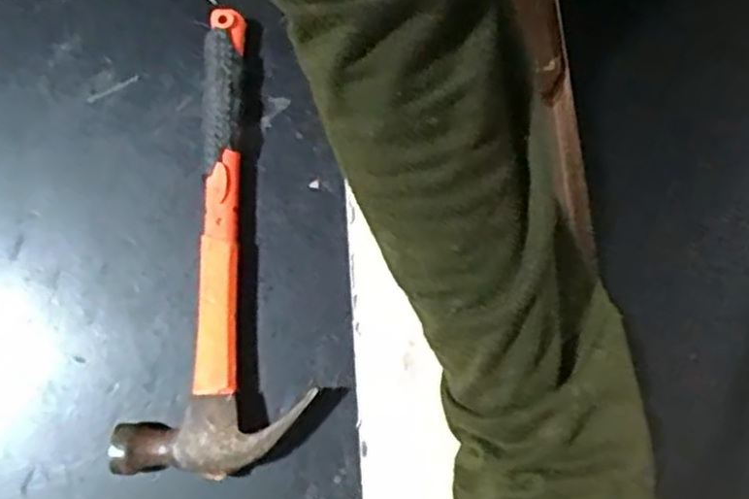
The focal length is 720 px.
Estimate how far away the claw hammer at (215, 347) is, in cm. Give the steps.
Edge pixels: (239, 11), (132, 476)
Real size parallel to the image plane: about 26.5 cm
Size in the image = sqrt((239 - 132)^2 + (476 - 11)^2) = 477 px
Depth = focal length * real size / size in the image = 720 * 26.5 / 477 = 40.0 cm
